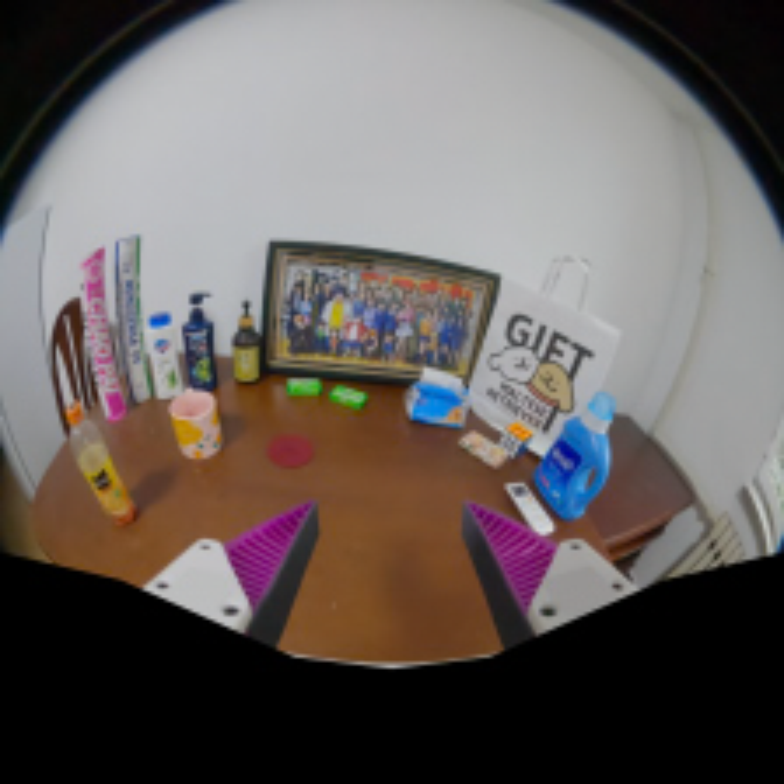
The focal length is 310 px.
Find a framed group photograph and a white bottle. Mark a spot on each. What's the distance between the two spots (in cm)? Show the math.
Framed group photograph: pixel (330, 313), depth ≈ 75.9 cm
White bottle: pixel (162, 337), depth ≈ 52.6 cm
Offset across the image ≈ 36.1 cm
Depth offset = 75.9 - 52.6 = 23.3 cm
Distance = sqrt(offset across the image^2 + depth offset^2) = sqrt(36.1^2 + 23.3^2) = 43.0 cm
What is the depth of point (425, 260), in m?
0.727
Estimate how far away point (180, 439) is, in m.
0.451
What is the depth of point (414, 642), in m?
0.280
